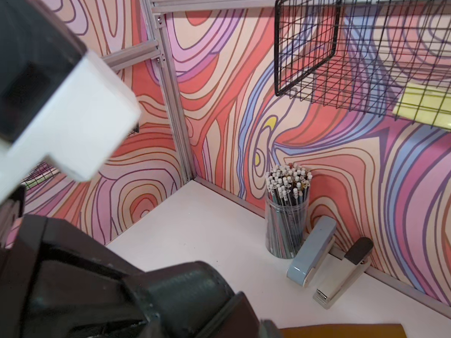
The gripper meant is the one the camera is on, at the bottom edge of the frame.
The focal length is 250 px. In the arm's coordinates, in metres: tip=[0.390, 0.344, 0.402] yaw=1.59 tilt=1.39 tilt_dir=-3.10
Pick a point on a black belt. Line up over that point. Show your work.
Black belt: pixel (195, 289)
Where the gripper would land: below the image
Gap right in the image ≈ -0.010 m
Gap up in the image ≈ 0.022 m
Image right, in the arm's axes = (cos(yaw), sin(yaw)) = (cos(1.59), sin(1.59)) = (-0.019, 1.000)
Image up, in the arm's axes = (-sin(yaw), cos(yaw)) = (-1.000, -0.019)
Move = gap right * image right + gap up * image up = -0.010 * (-0.019, 1.000) + 0.022 * (-1.000, -0.019) = (-0.022, -0.010) m
Goal = tip + move = (0.390, 0.344) + (-0.022, -0.010) = (0.368, 0.334) m
Length of the move = sqrt((-0.022)^2 + (-0.010)^2) = 0.024 m
Lined up before the move (within 0.02 m)? 0.024 >= 0.02, so no
